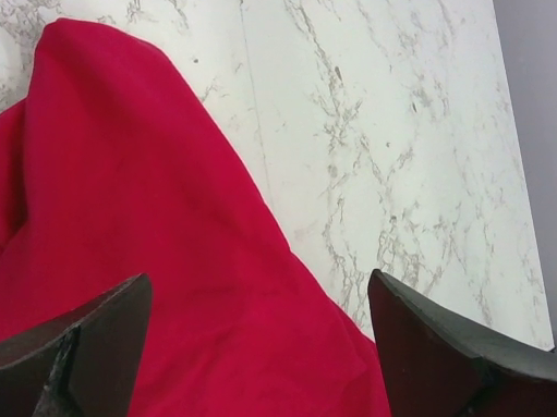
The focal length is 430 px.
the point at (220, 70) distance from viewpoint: 35cm
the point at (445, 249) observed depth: 51cm
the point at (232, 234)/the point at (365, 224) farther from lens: The point at (365, 224)
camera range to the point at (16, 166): 23cm
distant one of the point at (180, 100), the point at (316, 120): The point at (316, 120)
